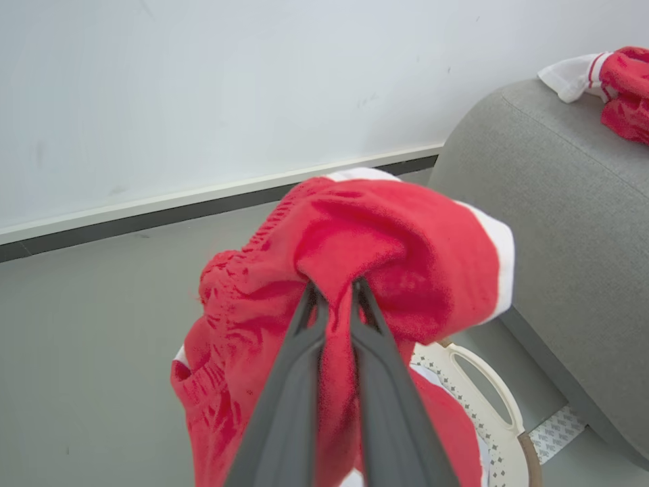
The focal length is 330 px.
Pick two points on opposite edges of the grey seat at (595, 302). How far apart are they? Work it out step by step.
Physical span ≈ 46.5 cm
Edges: (595, 98), (595, 430)
Span in pixels = 430 − 98 = 332 px
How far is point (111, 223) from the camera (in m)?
0.62
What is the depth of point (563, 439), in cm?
49.2
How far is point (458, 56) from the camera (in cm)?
68.4
